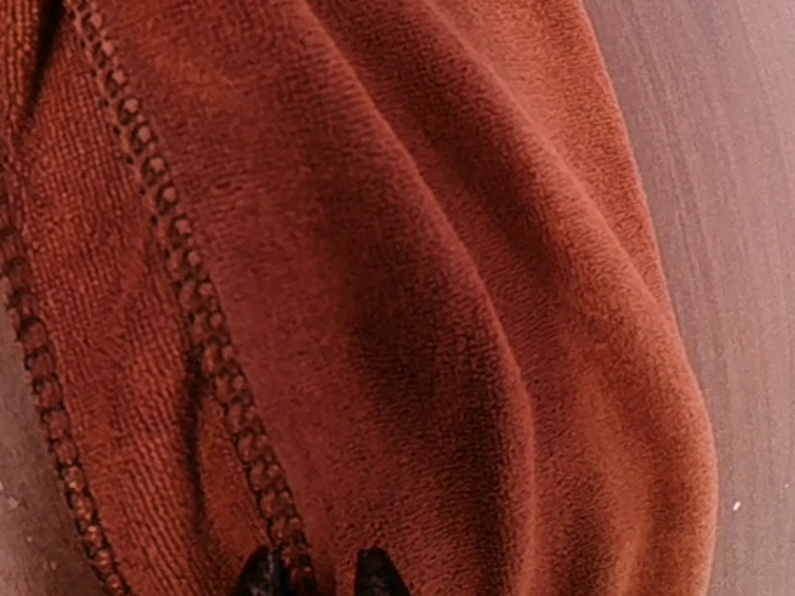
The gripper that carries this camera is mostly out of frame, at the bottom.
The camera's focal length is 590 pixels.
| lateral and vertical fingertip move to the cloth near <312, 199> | Left by 0.2cm, then up by 5.7cm |
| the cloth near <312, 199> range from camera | 9.5cm |
